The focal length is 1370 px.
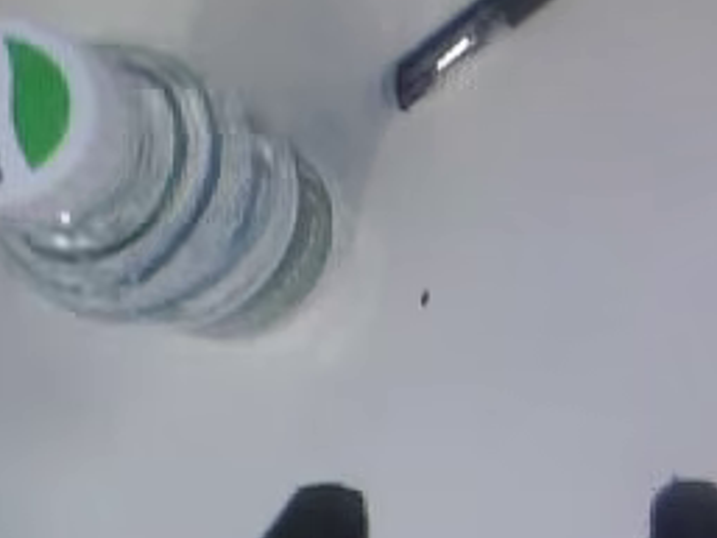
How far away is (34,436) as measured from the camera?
0.393m

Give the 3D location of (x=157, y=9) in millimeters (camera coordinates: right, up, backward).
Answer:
(-57, 75, -399)

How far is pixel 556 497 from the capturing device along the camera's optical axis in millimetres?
371

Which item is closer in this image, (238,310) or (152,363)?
(238,310)

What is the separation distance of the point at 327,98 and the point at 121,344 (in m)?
0.090

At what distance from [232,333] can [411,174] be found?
0.068 m

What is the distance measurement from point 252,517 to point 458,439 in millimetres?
60

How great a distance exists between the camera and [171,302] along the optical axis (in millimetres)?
290

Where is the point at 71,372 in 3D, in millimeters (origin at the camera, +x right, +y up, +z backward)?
(-79, -29, -393)

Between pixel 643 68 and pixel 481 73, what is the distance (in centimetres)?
4.5

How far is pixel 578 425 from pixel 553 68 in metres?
0.100

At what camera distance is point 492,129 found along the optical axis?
382 mm

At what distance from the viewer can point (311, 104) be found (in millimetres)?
390

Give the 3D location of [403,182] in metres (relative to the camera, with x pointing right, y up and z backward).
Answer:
(0.013, 0.024, -0.384)

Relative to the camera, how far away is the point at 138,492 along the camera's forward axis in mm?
387

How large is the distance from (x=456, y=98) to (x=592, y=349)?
80 mm

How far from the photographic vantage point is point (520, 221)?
1.243 ft

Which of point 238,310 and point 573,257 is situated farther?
point 573,257

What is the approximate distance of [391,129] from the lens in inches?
15.21

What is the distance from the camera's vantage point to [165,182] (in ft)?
0.828

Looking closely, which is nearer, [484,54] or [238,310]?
[238,310]
